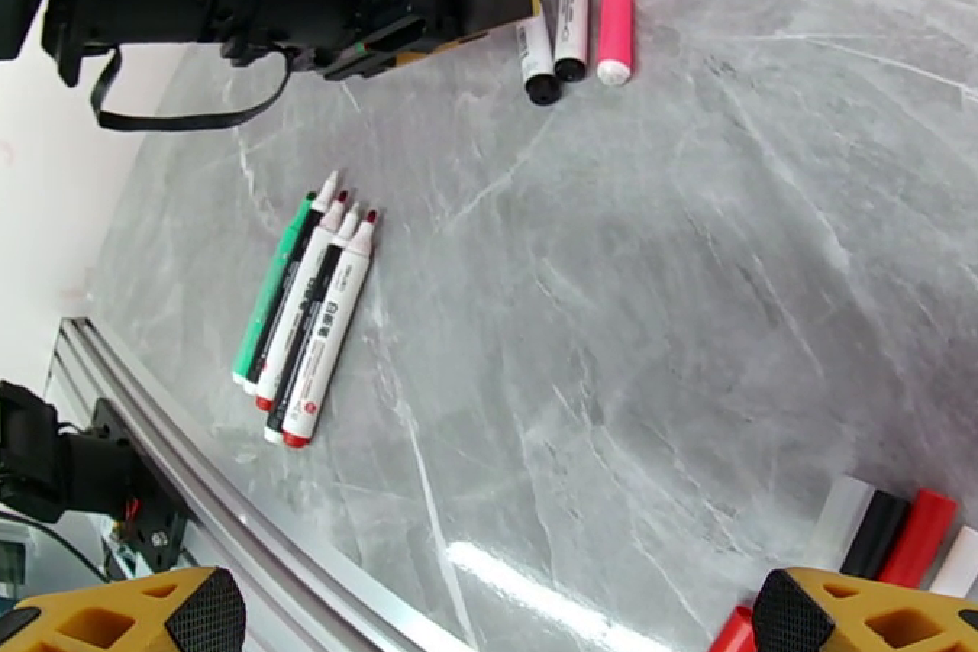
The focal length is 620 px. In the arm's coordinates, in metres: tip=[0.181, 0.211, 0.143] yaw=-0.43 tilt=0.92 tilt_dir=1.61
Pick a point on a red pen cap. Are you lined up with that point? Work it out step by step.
Red pen cap: pixel (932, 515)
Spot straight below the gripper: (698, 540)
Offset right in the picture ≈ 0.087 m
Offset up in the picture ≈ 0.000 m
Picture right, in the arm's axes = (cos(yaw), sin(yaw)) = (cos(-0.43), sin(-0.43)) = (0.909, -0.417)
Picture up, in the arm's axes = (-sin(yaw), cos(yaw)) = (0.417, 0.909)
Move = offset right × picture right + offset up × picture up = 0.087 × (0.909, -0.417) + 0.000 × (0.417, 0.909) = (0.079, -0.036) m
New position = tip + move = (0.181, 0.211) + (0.079, -0.036) = (0.260, 0.175) m
Distance to move = √(0.079² + (-0.036)²) = 0.087 m
Lined up (within 0.02 m)? 0.087 ≥ 0.02, so no
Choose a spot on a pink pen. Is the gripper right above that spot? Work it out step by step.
Pink pen: pixel (615, 65)
Spot straight below the gripper: (698, 540)
Offset right in the picture ≈ -0.013 m
Offset up in the picture ≈ 0.200 m
Picture right, in the arm's axes = (cos(yaw), sin(yaw)) = (cos(-0.43), sin(-0.43)) = (0.909, -0.417)
Picture up, in the arm's axes = (-sin(yaw), cos(yaw)) = (0.417, 0.909)
Move = offset right × picture right + offset up × picture up = -0.013 × (0.909, -0.417) + 0.200 × (0.417, 0.909) = (0.072, 0.187) m
New position = tip + move = (0.181, 0.211) + (0.072, 0.187) = (0.253, 0.398) m
Distance to move = √(0.072² + 0.187²) = 0.200 m
Lined up (within 0.02 m)? 0.200 ≥ 0.02, so no
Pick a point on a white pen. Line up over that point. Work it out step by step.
White pen: pixel (336, 313)
Spot straight below the gripper: (698, 540)
Offset right in the picture ≈ -0.171 m
Offset up in the picture ≈ 0.112 m
Picture right, in the arm's axes = (cos(yaw), sin(yaw)) = (cos(-0.43), sin(-0.43)) = (0.909, -0.417)
Picture up, in the arm's axes = (-sin(yaw), cos(yaw)) = (0.417, 0.909)
Move = offset right × picture right + offset up × picture up = -0.171 × (0.909, -0.417) + 0.112 × (0.417, 0.909) = (-0.109, 0.173) m
New position = tip + move = (0.181, 0.211) + (-0.109, 0.173) = (0.072, 0.384) m
Distance to move = √((-0.109)² + 0.173²) = 0.204 m
Lined up before the move (within 0.02 m)? 0.204 ≥ 0.02, so no
